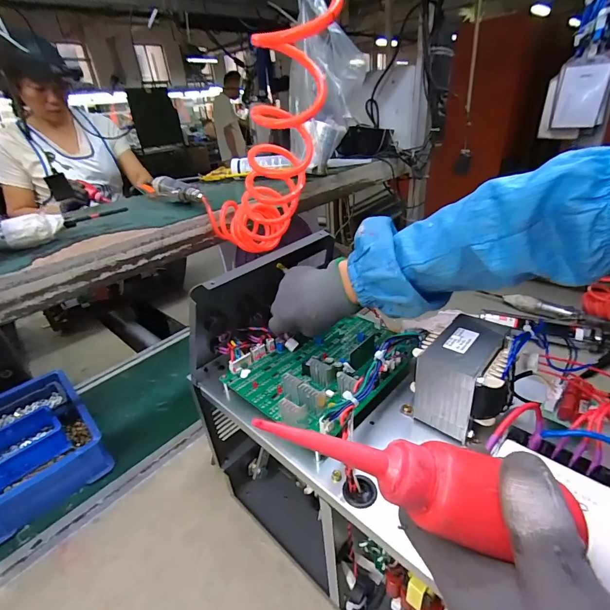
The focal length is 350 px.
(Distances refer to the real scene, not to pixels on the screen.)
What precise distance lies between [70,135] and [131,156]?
20.8 centimetres

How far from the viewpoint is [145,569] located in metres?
0.490

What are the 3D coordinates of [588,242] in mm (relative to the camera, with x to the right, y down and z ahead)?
(210, -47, 257)

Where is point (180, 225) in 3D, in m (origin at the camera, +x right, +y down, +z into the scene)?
(-0.203, -0.129, 0.569)

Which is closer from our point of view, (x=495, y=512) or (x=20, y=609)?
(x=495, y=512)

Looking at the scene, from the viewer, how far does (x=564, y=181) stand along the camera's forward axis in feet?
0.828

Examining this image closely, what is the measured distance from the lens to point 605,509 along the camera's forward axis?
0.202 m

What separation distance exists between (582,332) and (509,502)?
2.782 feet

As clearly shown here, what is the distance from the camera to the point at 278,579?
0.468 metres

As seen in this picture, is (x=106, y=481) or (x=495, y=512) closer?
(x=495, y=512)

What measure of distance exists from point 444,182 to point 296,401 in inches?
32.88

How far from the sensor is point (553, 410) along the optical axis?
332mm

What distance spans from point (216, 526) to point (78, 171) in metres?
1.281

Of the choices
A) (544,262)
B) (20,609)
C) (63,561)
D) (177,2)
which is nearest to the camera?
(544,262)

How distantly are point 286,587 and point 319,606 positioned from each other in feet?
0.155

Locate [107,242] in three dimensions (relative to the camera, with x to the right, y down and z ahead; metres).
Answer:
(-0.289, -0.091, 0.507)

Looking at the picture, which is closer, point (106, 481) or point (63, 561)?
point (63, 561)

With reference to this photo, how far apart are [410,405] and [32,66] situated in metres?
1.441

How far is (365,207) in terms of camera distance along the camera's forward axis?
1.610 meters

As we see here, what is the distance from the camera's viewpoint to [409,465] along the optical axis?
6.39 inches

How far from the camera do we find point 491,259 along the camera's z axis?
0.996 feet

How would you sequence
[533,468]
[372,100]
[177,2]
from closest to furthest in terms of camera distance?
1. [533,468]
2. [177,2]
3. [372,100]

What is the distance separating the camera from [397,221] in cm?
170.3
